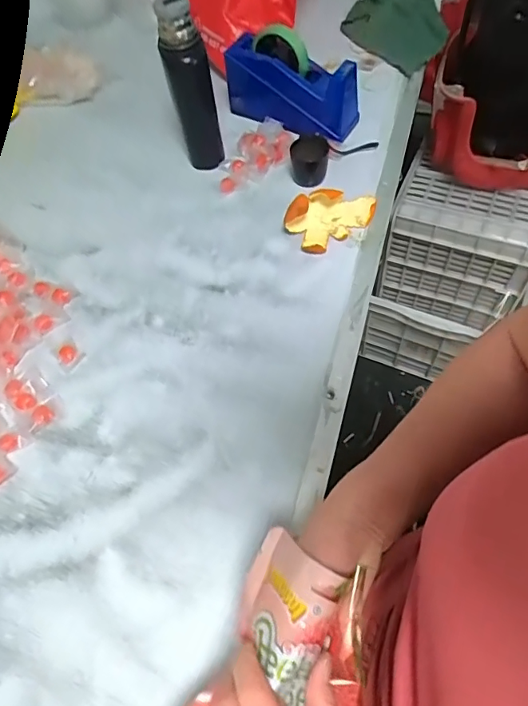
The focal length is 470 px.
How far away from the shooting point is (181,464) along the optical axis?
48.5 centimetres

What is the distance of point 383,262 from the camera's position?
947mm

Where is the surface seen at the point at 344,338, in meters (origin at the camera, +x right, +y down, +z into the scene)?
(0.095, -0.017, 0.547)

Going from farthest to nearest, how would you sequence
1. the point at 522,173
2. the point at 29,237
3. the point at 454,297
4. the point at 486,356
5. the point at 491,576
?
the point at 454,297 > the point at 522,173 > the point at 29,237 > the point at 486,356 > the point at 491,576

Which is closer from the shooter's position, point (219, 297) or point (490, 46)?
point (219, 297)

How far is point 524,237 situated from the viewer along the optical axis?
769 millimetres

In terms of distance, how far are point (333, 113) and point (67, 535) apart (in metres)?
0.646

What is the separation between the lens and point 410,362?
116.5cm

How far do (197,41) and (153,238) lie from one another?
0.248 metres

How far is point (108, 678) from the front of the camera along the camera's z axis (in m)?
0.401

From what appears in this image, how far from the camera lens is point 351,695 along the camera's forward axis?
314 mm

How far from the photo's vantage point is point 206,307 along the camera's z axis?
1.902 feet

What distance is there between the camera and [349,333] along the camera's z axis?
54.9cm

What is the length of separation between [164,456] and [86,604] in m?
0.147

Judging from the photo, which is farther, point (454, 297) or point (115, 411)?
point (454, 297)

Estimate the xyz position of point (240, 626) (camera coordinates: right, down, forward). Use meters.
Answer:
(-0.017, 0.199, 0.342)

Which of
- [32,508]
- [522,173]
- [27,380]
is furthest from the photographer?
[522,173]

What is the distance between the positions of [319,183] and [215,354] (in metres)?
0.308

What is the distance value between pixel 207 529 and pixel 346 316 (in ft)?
0.933

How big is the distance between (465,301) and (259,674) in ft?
2.707

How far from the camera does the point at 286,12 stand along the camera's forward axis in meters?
0.777

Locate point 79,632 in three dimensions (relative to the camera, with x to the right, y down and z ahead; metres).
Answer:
(-0.165, 0.249, 0.422)

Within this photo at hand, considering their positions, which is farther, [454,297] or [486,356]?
[454,297]
